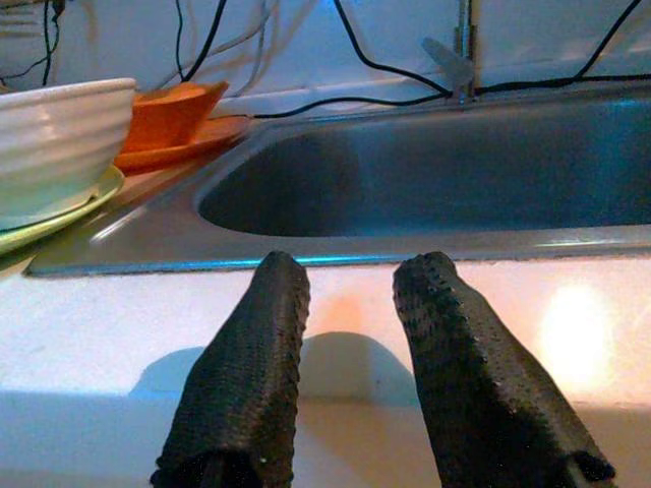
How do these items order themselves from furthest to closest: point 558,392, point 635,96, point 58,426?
point 635,96 → point 58,426 → point 558,392

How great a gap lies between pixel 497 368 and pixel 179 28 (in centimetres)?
61.9

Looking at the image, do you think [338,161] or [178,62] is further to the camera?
[178,62]

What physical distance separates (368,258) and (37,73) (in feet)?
2.332

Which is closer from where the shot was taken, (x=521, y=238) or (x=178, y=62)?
(x=521, y=238)

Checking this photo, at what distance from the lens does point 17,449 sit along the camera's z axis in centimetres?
12.4

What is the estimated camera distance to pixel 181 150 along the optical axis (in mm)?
389

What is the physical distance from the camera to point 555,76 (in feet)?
1.702

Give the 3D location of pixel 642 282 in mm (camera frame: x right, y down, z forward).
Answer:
(101, 14, 128)

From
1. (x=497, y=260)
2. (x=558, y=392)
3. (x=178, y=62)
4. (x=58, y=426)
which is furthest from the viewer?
(x=178, y=62)

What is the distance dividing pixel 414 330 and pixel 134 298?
0.114 meters

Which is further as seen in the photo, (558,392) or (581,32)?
(581,32)

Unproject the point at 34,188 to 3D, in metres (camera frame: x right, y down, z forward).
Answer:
(-0.156, -0.026, 0.217)

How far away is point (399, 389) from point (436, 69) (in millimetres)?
512

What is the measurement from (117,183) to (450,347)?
272 millimetres

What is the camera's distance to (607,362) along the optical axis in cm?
10.1

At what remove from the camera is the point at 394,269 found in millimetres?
152

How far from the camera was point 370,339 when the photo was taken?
0.121 metres

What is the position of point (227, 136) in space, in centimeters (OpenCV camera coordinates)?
(-10.1, -10.4, 41.9)

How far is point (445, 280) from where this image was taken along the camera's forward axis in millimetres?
86

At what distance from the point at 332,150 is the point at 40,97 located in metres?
0.343

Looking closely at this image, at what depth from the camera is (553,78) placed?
0.520 m

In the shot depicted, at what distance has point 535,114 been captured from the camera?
45.8cm
